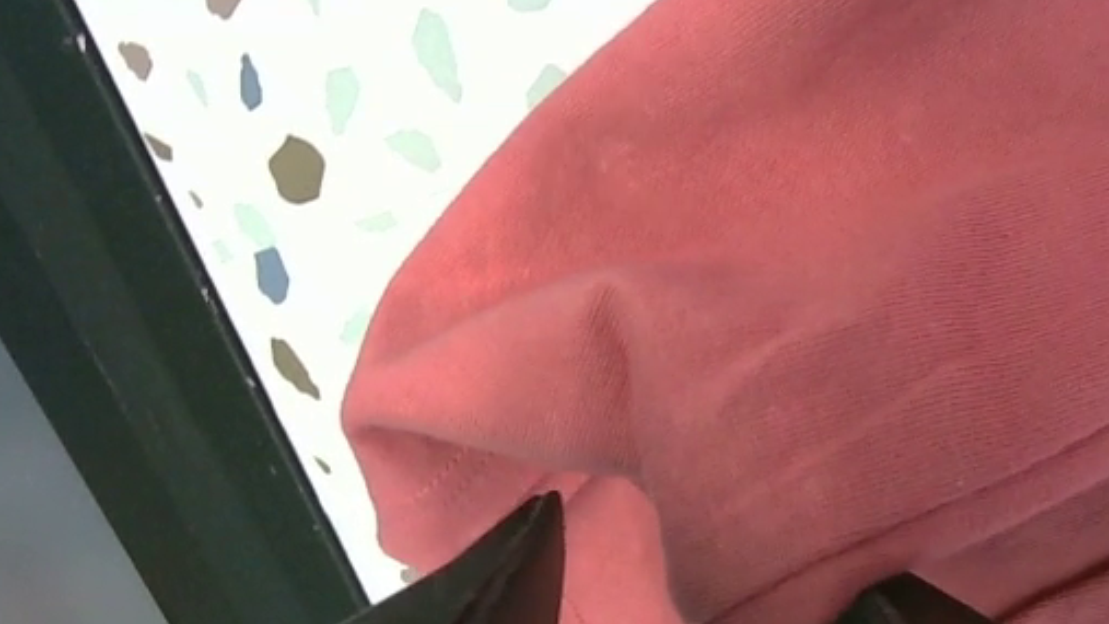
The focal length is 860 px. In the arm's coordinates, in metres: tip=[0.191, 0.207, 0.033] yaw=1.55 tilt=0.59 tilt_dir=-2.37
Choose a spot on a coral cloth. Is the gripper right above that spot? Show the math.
Coral cloth: at (932, 248)
Going straight down, the gripper lands at: (737, 442)
Gap right in the picture ≈ 0.039 m
Gap up in the picture ≈ 0.053 m
Picture right, in the arm's axes = (cos(yaw), sin(yaw)) = (cos(1.55), sin(1.55)) = (0.021, 1.000)
Picture up, in the arm's axes = (-sin(yaw), cos(yaw)) = (-1.000, 0.021)
Move = gap right × picture right + gap up × picture up = 0.039 × (0.021, 1.000) + 0.053 × (-1.000, 0.021) = (-0.052, 0.040) m
Goal = tip + move = (0.191, 0.207) + (-0.052, 0.040) = (0.139, 0.247) m
Length of the move = √((-0.052)² + 0.040²) = 0.066 m
Lined up (within 0.02 m)? 0.066 ≥ 0.02, so no
